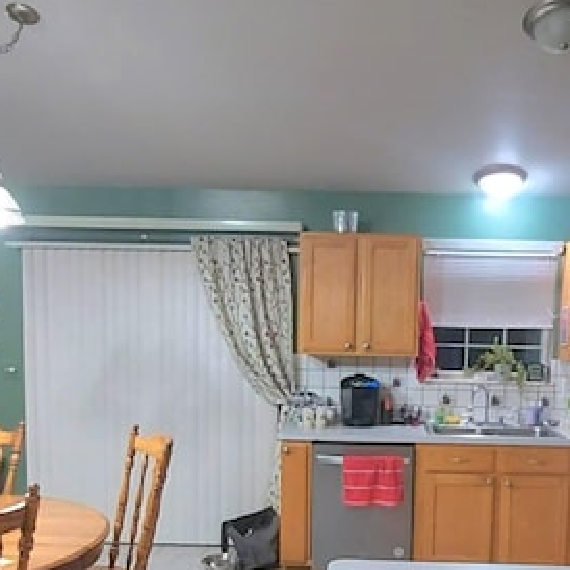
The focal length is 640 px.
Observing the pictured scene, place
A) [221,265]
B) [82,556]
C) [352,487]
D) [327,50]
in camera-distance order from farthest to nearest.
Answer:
[221,265] → [352,487] → [327,50] → [82,556]

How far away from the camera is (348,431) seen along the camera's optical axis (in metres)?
3.70

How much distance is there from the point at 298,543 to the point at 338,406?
3.00ft

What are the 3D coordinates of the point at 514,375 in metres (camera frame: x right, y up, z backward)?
(1.52, -0.60, -4.00)

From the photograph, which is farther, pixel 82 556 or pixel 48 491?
pixel 48 491

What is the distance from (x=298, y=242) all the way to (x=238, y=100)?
41.2 inches

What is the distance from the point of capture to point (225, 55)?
304cm

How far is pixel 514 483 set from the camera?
135 inches

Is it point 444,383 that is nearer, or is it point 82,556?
point 82,556

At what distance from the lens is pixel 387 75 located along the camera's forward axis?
3056 mm

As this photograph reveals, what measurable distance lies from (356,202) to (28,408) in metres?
2.54

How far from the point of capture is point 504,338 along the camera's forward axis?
410 centimetres

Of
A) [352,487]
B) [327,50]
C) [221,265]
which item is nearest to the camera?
[327,50]

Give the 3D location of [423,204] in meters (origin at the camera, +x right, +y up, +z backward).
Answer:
(0.91, 0.49, -4.17)

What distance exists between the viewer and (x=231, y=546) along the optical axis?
3.74 metres

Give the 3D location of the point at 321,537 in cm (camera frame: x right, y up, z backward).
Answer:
(22, -149, -357)

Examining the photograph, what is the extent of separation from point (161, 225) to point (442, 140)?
1853 mm

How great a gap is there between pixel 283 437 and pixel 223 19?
212cm

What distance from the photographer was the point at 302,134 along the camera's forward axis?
3.61 m

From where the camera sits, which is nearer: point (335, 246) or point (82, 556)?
point (82, 556)

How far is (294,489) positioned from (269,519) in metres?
0.38

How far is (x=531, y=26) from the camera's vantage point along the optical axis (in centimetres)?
259

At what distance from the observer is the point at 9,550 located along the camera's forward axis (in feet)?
7.00
